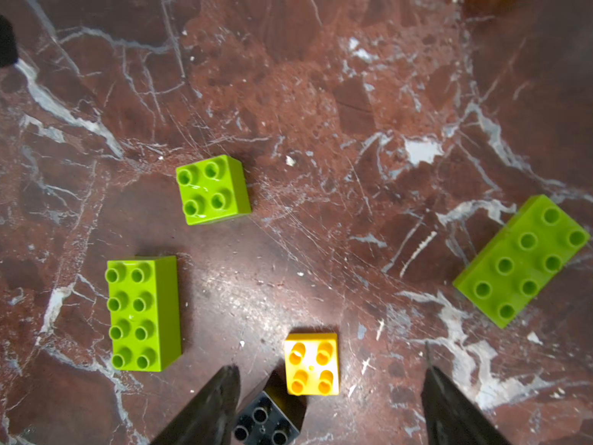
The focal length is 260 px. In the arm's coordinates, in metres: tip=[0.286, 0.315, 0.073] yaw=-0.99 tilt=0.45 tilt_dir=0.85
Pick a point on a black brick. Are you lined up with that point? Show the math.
Black brick: at (266, 430)
Where the gripper would land: (343, 313)
Error right in the picture ~ -0.044 m
Error up in the picture ~ -0.061 m
Picture right, in the arm's axes = (cos(yaw), sin(yaw)) = (cos(-0.99), sin(-0.99)) = (0.549, -0.836)
Picture up, in the arm's axes = (-sin(yaw), cos(yaw)) = (0.836, 0.549)
Move = error right * picture right + error up * picture up = -0.044 * (0.549, -0.836) + (-0.061) * (0.836, 0.549) = (-0.075, 0.003) m
Target = tip + move = (0.286, 0.315) + (-0.075, 0.003) = (0.211, 0.318) m
Distance to move = sqrt((-0.075)**2 + 0.003**2) = 0.075 m
Lined up (within 0.02 m)? 0.075 >= 0.02, so no
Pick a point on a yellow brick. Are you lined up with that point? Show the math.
Yellow brick: at (311, 363)
Where the gripper would land: (343, 313)
Error right in the picture ~ -0.018 m
Error up in the picture ~ -0.026 m
Picture right, in the arm's axes = (cos(yaw), sin(yaw)) = (cos(-0.99), sin(-0.99)) = (0.549, -0.836)
Picture up, in the arm's axes = (-sin(yaw), cos(yaw)) = (0.836, 0.549)
Move = error right * picture right + error up * picture up = -0.018 * (0.549, -0.836) + (-0.026) * (0.836, 0.549) = (-0.032, 0.001) m
Target = tip + move = (0.286, 0.315) + (-0.032, 0.001) = (0.254, 0.316) m
Distance to move = sqrt((-0.032)**2 + 0.001**2) = 0.032 m
Lined up (within 0.02 m)? 0.032 >= 0.02, so no
